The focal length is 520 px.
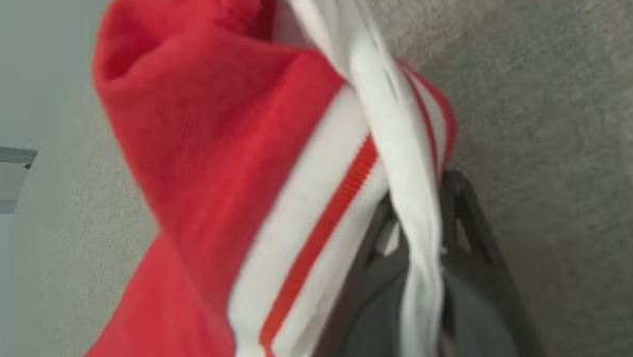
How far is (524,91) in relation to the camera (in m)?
0.111

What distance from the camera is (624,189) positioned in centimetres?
9.5

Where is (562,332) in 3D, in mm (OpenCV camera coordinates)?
(52, 33, 106)

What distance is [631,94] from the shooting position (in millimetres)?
93

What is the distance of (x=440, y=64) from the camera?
0.128 meters

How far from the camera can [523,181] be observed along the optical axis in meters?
0.111

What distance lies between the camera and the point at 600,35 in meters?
0.097

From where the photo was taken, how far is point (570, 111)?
10.3cm

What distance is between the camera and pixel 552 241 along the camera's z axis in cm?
10.6

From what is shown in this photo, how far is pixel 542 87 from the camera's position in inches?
4.23
